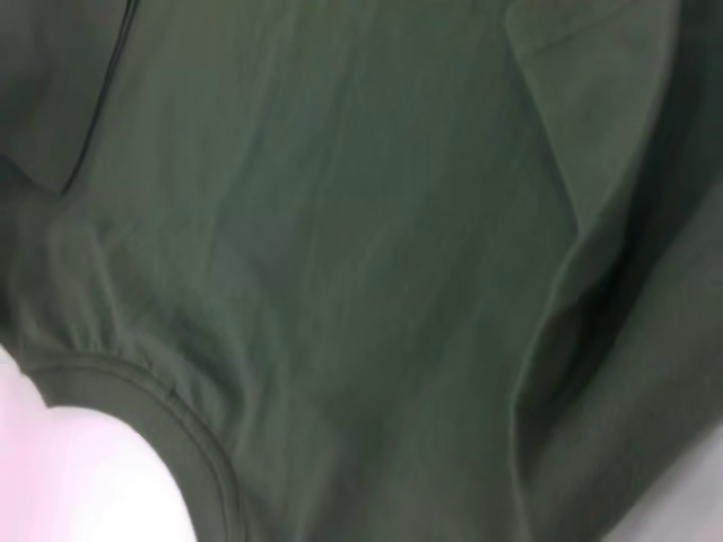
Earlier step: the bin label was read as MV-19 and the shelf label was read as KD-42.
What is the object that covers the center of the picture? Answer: It is a dark green garment that looks like a shirt.
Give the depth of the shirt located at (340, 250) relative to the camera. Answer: Close to 10.7 inches.
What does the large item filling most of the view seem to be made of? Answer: It seems to be made of soft woven or knitted fabric.
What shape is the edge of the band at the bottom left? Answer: A curved arc
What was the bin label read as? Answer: The bin label was read as MV-19.
